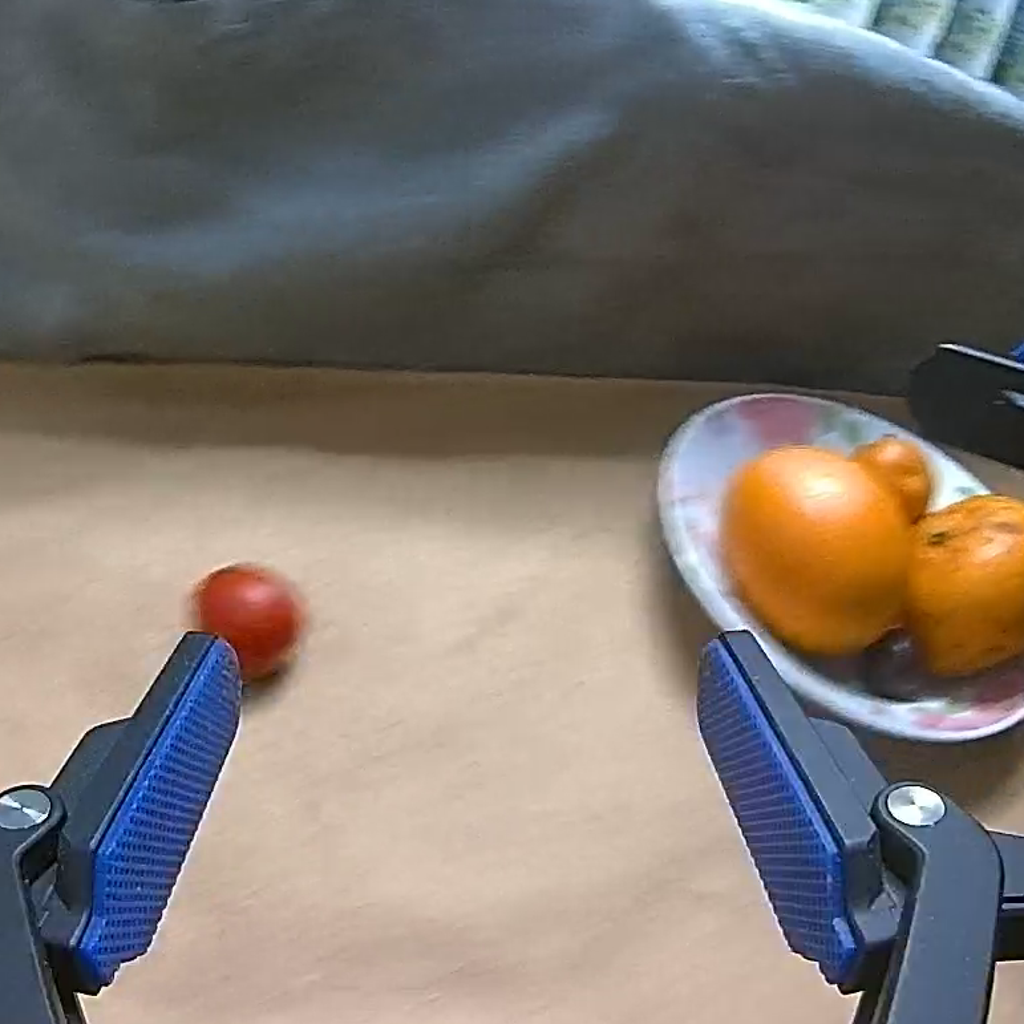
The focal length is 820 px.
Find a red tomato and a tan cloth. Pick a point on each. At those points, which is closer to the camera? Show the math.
Red tomato: pixel (245, 606), depth ~ 22.0 cm
Tan cloth: pixel (473, 996), depth ~ 16.6 cm
Depths: 16.6 < 22.0
Closer: tan cloth
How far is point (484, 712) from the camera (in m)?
0.235
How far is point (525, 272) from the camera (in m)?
0.299
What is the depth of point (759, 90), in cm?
27.7
